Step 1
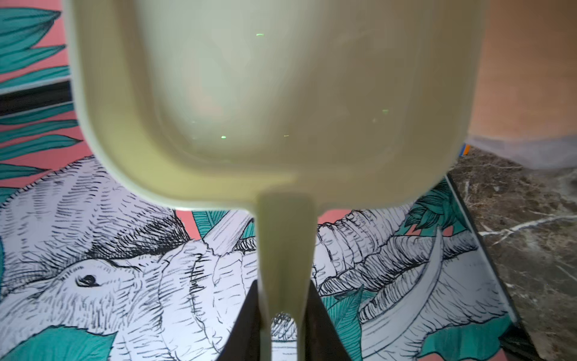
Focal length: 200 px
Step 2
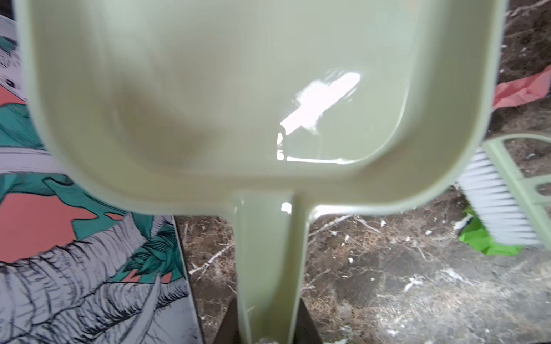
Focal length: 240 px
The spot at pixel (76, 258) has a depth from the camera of 0.381 m.
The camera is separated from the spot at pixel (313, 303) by 0.385 m.
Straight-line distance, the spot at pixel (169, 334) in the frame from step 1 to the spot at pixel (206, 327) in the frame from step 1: 0.064 m.
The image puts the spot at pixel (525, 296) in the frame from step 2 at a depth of 0.286 m.
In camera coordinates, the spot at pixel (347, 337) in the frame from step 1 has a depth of 0.379 m.
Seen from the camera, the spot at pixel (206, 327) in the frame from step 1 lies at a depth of 0.369 m.
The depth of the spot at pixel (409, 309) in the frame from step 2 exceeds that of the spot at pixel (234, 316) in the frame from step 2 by 0.253 m.
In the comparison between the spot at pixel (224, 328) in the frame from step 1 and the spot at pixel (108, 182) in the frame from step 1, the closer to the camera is the spot at pixel (224, 328) in the frame from step 1.
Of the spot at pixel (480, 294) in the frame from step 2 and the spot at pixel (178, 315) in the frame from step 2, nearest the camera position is the spot at pixel (480, 294) in the frame from step 2.
